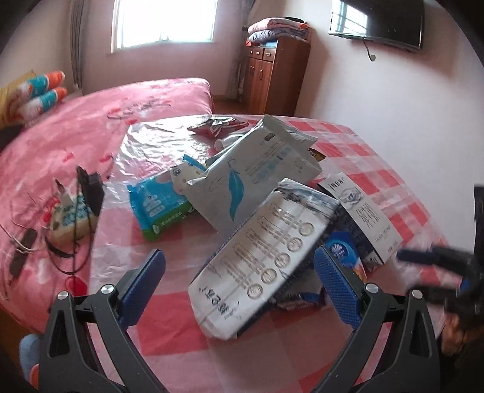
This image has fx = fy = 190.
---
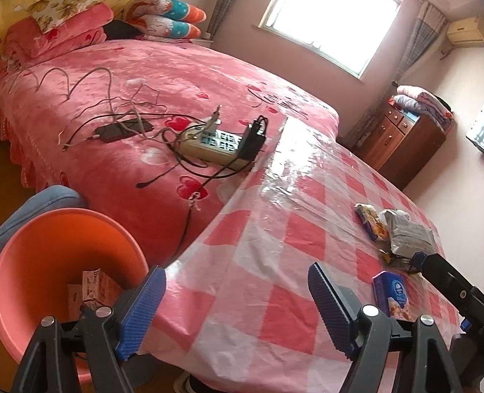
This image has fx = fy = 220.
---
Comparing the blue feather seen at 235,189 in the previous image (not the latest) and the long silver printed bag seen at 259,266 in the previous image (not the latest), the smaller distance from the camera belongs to the long silver printed bag.
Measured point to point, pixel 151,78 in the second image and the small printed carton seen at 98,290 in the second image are 784mm apart.
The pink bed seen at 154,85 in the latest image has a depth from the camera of 678mm.
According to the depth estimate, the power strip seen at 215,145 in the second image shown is 458mm from the camera.
